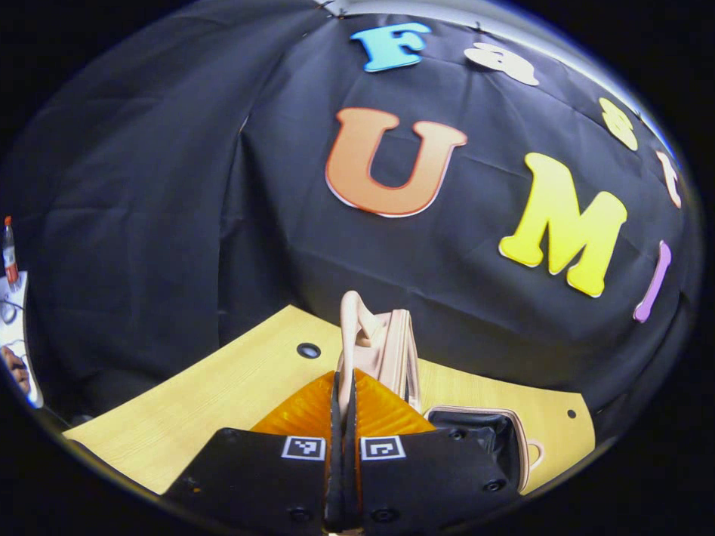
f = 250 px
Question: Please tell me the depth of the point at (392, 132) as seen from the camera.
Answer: about 18.0 inches

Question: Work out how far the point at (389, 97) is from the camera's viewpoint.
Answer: about 17.3 inches

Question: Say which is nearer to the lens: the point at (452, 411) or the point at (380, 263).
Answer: the point at (452, 411)

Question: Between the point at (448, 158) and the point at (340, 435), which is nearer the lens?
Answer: the point at (340, 435)

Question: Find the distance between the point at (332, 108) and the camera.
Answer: about 18.6 inches

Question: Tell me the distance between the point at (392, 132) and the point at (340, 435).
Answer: about 22.8 inches

